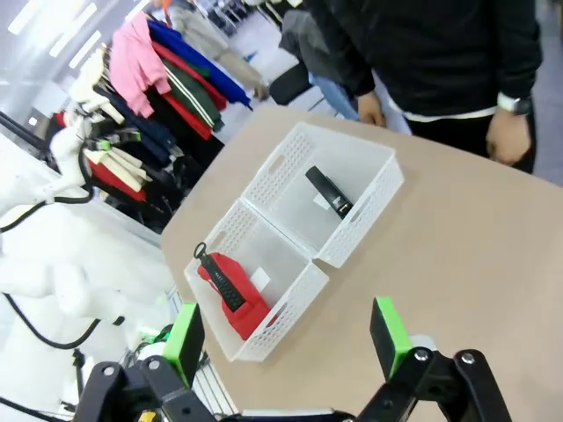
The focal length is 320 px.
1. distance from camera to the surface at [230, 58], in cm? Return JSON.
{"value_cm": 322.0}
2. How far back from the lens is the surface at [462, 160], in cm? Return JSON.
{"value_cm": 46.2}
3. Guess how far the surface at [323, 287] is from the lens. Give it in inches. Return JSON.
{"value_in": 20.7}
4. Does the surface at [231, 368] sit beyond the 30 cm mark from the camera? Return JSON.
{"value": true}
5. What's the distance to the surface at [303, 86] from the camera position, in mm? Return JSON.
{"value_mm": 2068}
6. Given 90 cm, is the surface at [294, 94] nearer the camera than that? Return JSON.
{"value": false}
